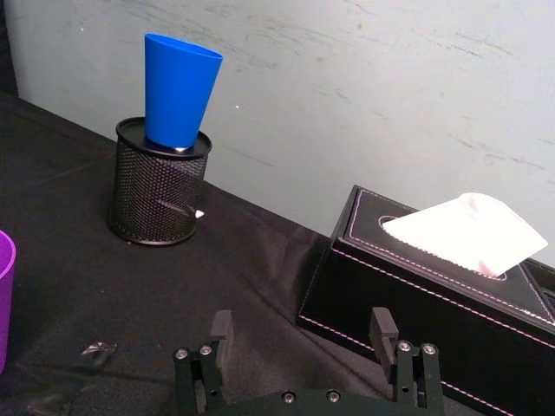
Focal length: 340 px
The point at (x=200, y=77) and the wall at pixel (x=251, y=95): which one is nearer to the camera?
the point at (x=200, y=77)
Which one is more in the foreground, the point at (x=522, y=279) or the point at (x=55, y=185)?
the point at (x=522, y=279)
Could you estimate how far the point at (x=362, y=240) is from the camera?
10.3in
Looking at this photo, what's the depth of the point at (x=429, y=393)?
4.9in
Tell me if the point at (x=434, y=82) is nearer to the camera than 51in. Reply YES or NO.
YES
